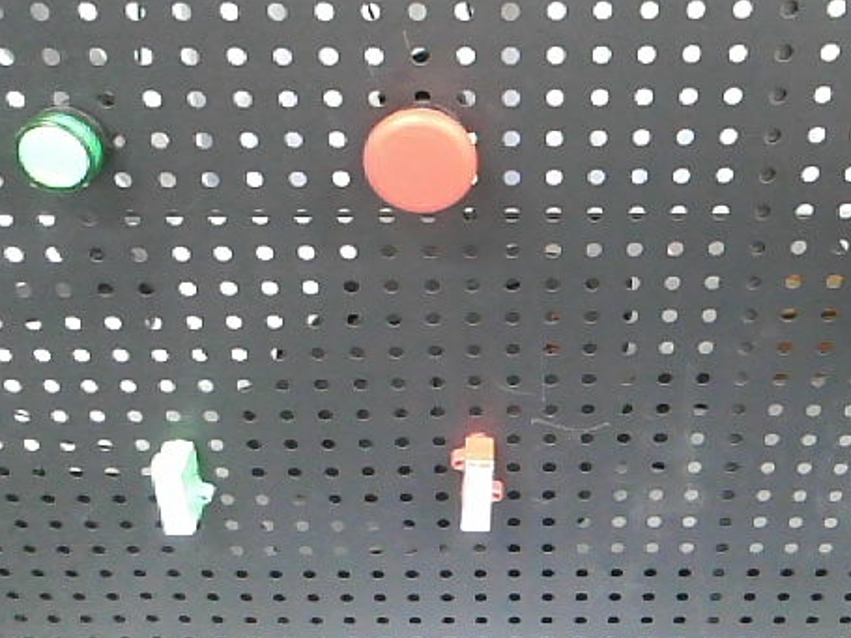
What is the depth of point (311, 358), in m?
0.374
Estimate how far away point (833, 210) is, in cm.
34.9
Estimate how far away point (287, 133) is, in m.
0.330
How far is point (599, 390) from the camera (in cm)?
38.5
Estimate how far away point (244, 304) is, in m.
0.362
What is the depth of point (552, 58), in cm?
32.1
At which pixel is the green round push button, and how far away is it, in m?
(60, 150), 0.322 m
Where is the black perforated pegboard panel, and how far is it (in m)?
(401, 199), 0.319 m
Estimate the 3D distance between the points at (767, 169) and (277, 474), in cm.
24.6
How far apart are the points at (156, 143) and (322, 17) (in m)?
0.080
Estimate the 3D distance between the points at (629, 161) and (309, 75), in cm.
11.9
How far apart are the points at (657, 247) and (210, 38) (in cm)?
17.9
